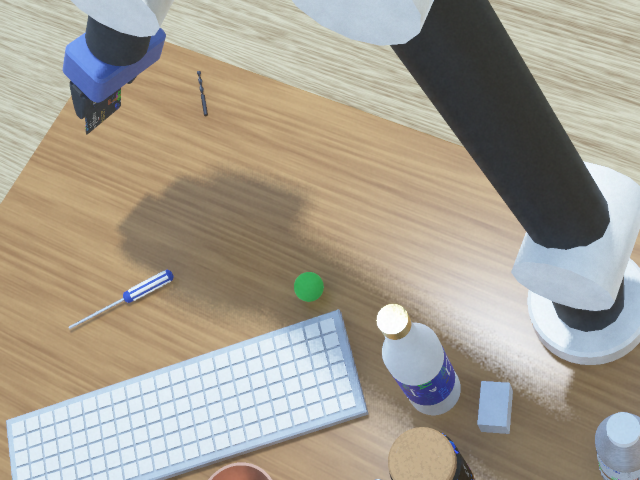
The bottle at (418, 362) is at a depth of 1.10m.
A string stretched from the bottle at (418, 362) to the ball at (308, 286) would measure 0.24m.
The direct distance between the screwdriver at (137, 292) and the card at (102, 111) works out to 0.24m.
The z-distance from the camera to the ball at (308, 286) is 1.30m.
